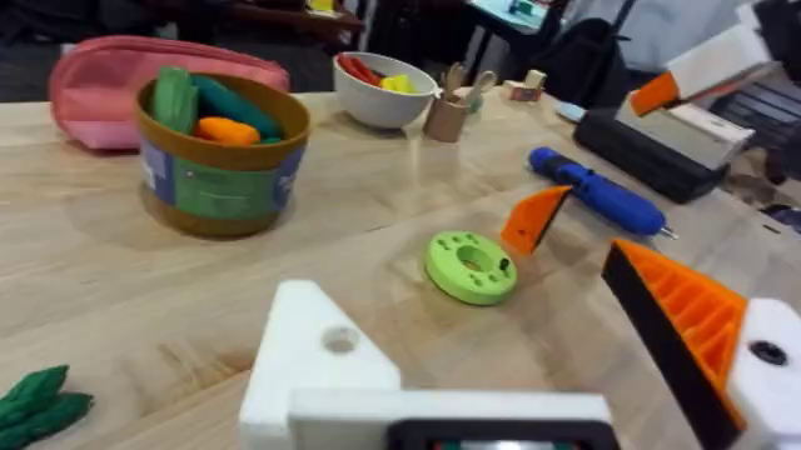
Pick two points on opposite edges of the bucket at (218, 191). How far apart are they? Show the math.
Real size ≈ 12.2 cm
Opposite edges: (142, 155), (302, 155)
Size in the image = 302 - 142 = 160 px
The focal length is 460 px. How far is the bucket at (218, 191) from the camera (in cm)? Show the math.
Distance = focal length * real size / size in the image = 460 * 12.2 / 160 = 35.1 cm
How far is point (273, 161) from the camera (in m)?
0.359
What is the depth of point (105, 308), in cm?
31.3
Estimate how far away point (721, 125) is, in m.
0.761
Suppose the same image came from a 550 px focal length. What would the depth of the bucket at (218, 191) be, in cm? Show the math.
Distance = focal length * real size / size in the image = 550 * 12.2 / 160 = 41.9 cm
